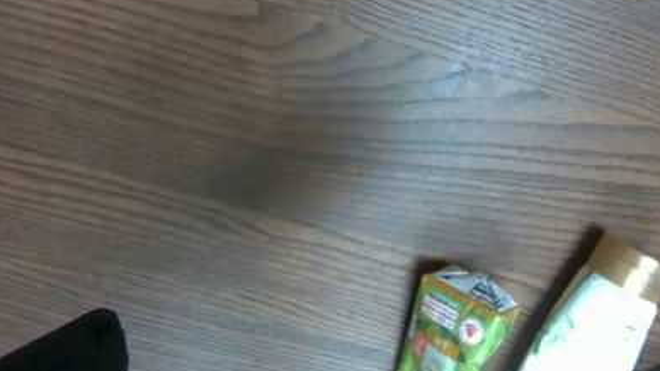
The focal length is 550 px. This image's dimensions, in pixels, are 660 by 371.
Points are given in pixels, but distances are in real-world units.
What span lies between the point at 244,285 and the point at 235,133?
96mm

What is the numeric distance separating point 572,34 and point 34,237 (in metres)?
0.353

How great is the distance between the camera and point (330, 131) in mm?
344

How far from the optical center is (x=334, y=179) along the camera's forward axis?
350 mm

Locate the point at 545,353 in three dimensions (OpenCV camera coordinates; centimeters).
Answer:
(13.6, 10.6, 34.0)

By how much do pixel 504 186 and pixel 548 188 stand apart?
3.1 centimetres

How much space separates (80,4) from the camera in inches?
13.00

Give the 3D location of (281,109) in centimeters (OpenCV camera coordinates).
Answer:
(-2.9, -4.6, 34.2)

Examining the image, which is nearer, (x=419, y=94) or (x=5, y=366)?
(x=5, y=366)

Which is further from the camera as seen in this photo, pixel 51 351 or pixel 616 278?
pixel 616 278

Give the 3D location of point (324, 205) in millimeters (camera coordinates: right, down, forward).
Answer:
(-3, 12, 354)

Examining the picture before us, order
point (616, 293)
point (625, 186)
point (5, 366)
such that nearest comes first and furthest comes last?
point (5, 366) → point (616, 293) → point (625, 186)

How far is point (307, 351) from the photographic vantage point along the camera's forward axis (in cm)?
37.3

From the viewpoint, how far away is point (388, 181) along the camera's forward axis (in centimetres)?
35.1

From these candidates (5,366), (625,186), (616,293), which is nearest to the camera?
(5,366)

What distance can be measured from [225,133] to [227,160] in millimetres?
17

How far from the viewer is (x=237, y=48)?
33.4cm

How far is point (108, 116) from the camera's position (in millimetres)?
343

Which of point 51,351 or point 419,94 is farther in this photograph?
point 419,94

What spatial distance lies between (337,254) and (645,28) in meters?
0.249

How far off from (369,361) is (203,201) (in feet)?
0.494

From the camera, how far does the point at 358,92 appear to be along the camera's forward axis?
33.9 cm

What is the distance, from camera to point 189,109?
0.342m
